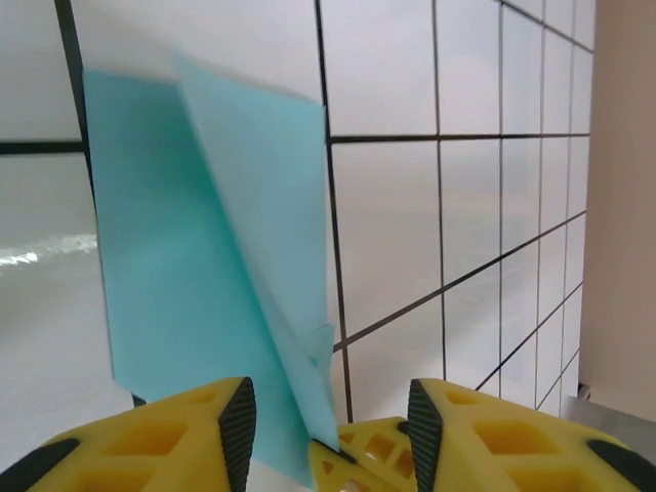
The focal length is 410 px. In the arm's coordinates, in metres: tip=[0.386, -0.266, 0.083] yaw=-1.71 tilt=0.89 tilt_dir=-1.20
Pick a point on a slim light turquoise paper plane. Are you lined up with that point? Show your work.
Slim light turquoise paper plane: pixel (215, 276)
Going straight down, the gripper lands at: (182, 335)
Error right in the image: about 0.013 m
Error up in the image: about 0.019 m
Image right, in the arm's axes = (cos(yaw), sin(yaw)) = (cos(-1.71), sin(-1.71)) = (-0.139, -0.990)
Image up, in the arm's axes = (-sin(yaw), cos(yaw)) = (0.990, -0.139)
Move = error right * image right + error up * image up = 0.013 * (-0.139, -0.990) + 0.019 * (0.990, -0.139) = (0.017, -0.016) m
Target = tip + move = (0.386, -0.266) + (0.017, -0.016) = (0.403, -0.282) m
Distance to move = sqrt(0.017^2 + (-0.016)^2) = 0.023 m
Lined up (within 0.02 m)? 0.023 >= 0.02, so no
